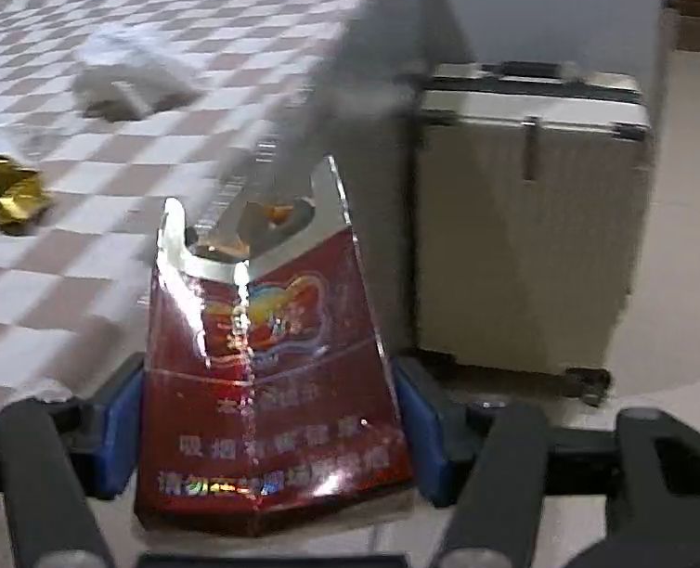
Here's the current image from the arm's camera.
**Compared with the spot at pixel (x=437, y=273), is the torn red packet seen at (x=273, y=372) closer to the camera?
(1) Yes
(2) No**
1

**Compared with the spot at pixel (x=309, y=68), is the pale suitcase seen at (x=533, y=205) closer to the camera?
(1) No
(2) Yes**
1

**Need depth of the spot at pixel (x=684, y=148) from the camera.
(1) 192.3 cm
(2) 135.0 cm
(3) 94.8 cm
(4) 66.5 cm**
1

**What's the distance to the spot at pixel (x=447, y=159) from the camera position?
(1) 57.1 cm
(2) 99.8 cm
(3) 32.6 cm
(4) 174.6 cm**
2

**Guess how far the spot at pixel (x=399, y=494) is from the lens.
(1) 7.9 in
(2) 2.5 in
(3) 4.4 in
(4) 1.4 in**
3

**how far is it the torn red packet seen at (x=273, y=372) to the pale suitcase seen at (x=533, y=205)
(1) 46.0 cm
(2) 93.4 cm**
2

